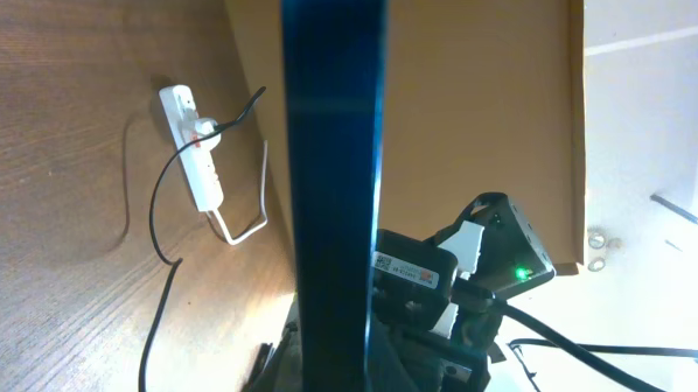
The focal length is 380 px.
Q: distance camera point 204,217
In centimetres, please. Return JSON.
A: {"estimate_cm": 65.2}
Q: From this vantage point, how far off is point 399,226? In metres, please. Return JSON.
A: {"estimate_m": 1.005}
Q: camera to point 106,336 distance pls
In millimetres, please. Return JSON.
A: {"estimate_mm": 408}
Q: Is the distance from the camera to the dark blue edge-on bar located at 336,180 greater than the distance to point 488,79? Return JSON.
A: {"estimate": false}
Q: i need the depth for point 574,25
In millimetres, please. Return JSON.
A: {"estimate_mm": 843}
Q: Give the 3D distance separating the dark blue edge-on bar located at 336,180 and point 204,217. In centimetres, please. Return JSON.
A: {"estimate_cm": 65.3}
